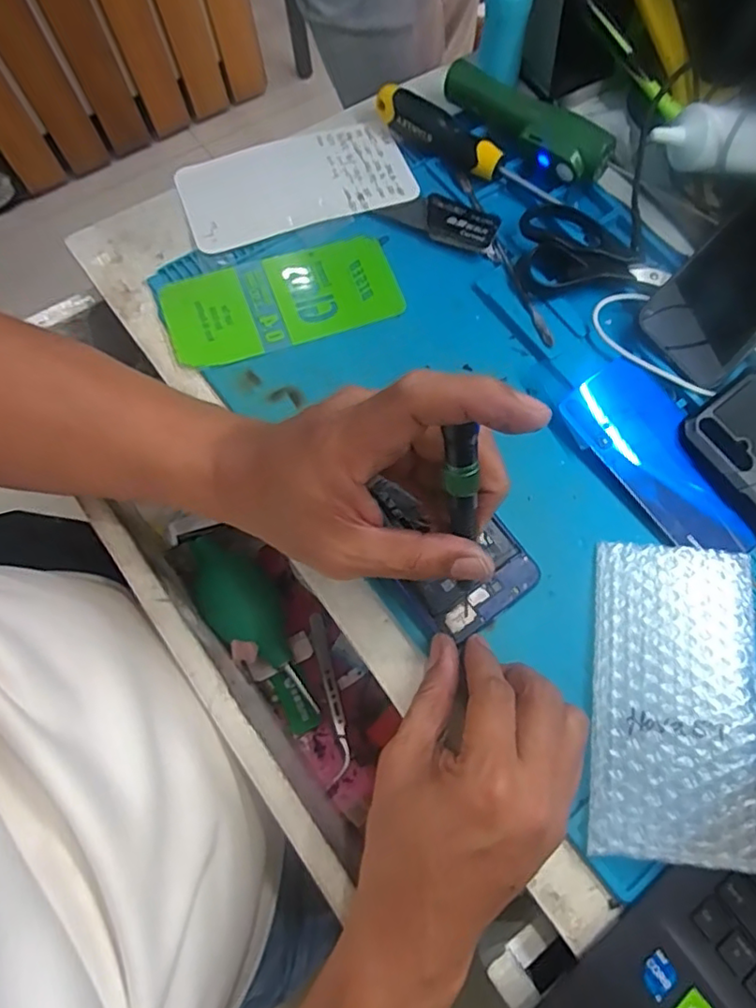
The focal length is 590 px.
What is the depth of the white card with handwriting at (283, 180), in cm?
42.9
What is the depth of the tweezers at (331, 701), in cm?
41.7
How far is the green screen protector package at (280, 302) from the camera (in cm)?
39.8
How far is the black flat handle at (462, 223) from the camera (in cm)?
42.2
